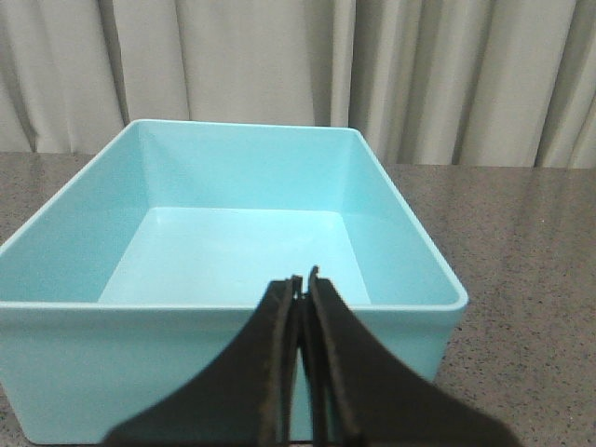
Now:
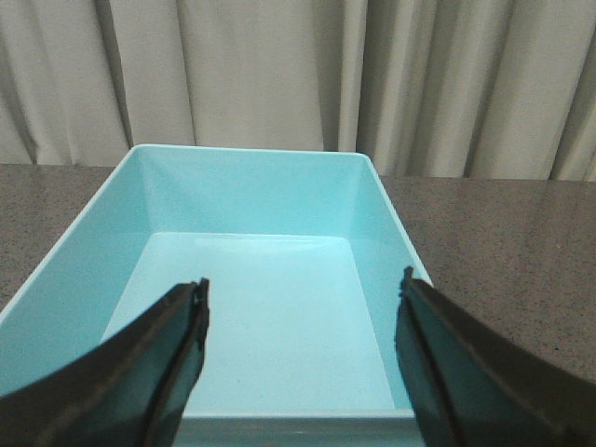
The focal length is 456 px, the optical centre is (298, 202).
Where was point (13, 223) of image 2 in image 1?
[15, 201]
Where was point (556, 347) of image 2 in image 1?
[539, 301]
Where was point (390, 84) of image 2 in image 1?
[379, 75]
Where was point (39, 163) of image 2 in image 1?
[39, 151]
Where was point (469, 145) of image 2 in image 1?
[456, 136]
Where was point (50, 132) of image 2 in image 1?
[51, 122]
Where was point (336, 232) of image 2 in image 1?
[329, 207]
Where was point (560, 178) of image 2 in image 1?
[544, 165]
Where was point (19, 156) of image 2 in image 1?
[19, 144]
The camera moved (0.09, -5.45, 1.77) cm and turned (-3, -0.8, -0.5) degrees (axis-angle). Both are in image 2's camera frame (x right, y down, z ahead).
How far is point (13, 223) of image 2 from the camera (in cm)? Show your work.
Same point in image 1: (15, 201)
Lens distortion: small
With the camera's turn undone = (15, 201) rotated by (3, 0.8, 0.5) degrees = (23, 175)
Shift in y = 175 - 223 = -48 px
Pixels from centre = 175 - 202 = -27 px
Depth = (focal length * move down - pixels from centre * move ahead) / shift = (456 * (-5.45) - (-27) * 1.77) / (-48) = (-2485.2 - (-47.79)) / (-48) = -2437.41 / (-48) = 50.8 cm
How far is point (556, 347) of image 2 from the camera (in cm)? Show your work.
Same point in image 1: (539, 301)
Lens distortion: small
With the camera's turn undone = (539, 301) rotated by (3, 0.8, 0.5) degrees = (544, 279)
Shift in y = 279 - 347 = -68 px
Pixels from centre = 279 - 202 = 77 px
Depth = (focal length * move down - pixels from centre * move ahead) / shift = (456 * (-5.45) - 77 * 1.77) / (-68) = (-2485.2 - 136.29) / (-68) = -2621.49 / (-68) = 38.6 cm
